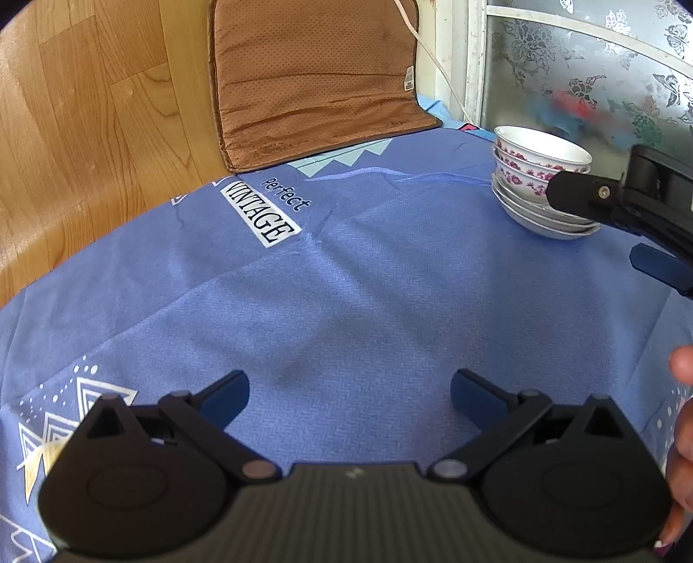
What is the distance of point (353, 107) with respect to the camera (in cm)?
47.7

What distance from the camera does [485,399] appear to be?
0.106 m

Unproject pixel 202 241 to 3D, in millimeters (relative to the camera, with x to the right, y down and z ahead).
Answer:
(-144, -52, 278)

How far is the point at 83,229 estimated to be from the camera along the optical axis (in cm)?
33.1

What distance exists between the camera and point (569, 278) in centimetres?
21.4

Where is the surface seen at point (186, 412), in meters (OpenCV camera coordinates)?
(-0.045, 0.031, 0.075)

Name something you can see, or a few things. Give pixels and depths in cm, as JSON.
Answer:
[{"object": "counter", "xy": [346, 304], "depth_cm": 20.8}]

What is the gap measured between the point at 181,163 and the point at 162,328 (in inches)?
12.37

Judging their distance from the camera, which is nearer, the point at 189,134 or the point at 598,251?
the point at 598,251

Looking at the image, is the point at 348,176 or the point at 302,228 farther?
the point at 348,176

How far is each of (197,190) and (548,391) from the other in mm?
439

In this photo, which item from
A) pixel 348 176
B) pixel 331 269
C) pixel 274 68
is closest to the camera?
pixel 331 269

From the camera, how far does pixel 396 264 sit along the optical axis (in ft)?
0.761

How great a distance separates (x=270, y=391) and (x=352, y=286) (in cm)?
8.9

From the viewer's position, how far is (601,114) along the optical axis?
35.1 centimetres

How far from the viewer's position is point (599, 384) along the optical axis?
0.496 feet

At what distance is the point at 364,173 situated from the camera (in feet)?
1.114

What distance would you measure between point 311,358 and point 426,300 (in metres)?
0.083
